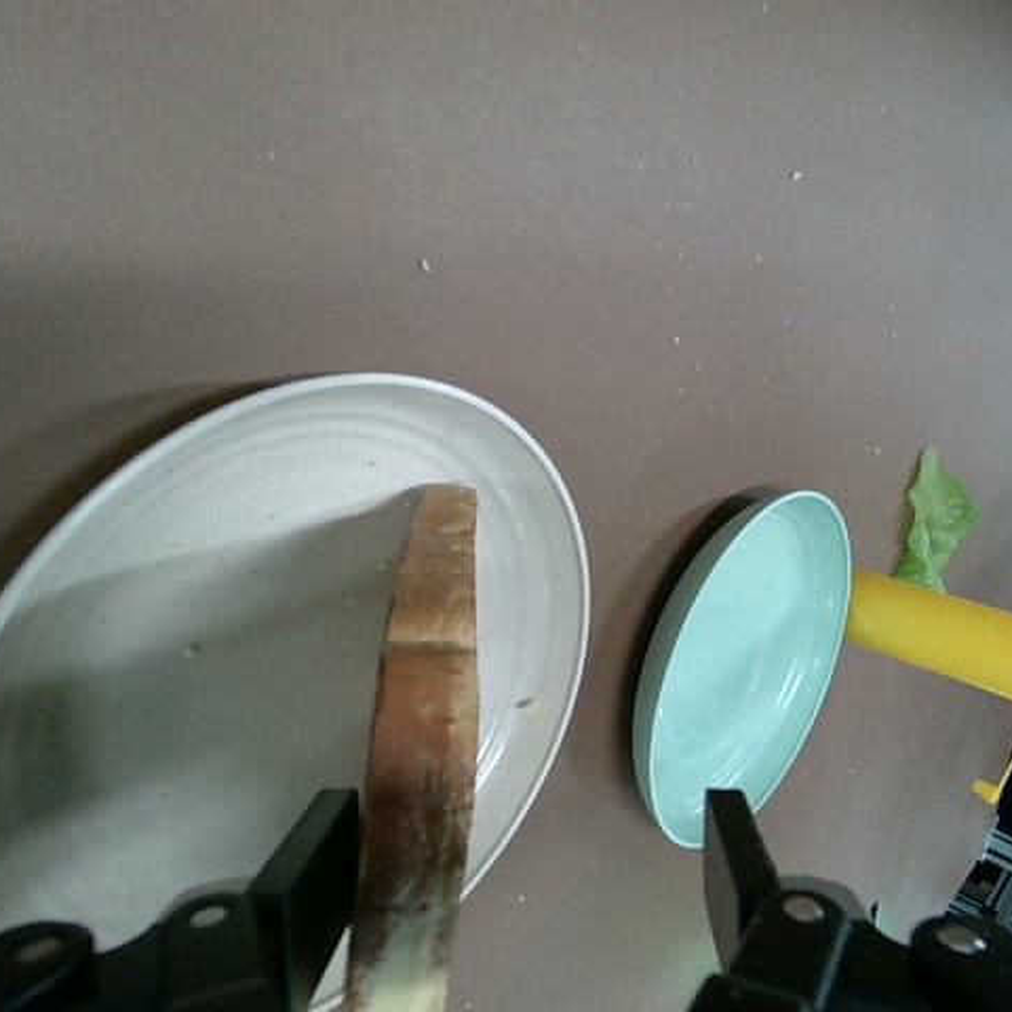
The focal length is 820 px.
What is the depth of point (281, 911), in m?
0.118
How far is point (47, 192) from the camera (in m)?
0.174
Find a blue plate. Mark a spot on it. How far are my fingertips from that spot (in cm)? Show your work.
Where the fingertips would meet: pixel (533, 824), depth ≈ 16.4 cm
Blue plate: pixel (749, 633), depth ≈ 47.3 cm
Forward = object depth − fingertip depth = 47.3 − 16.4 = 30.9 cm
Right of the fingertips ≈ 10.6 cm
Down from the fingertips ≈ 0.6 cm
Total distance = √(forward² + right² + down²) = √(30.9² + 10.6² + 0.6²) = 32.7 cm
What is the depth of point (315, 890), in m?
0.132
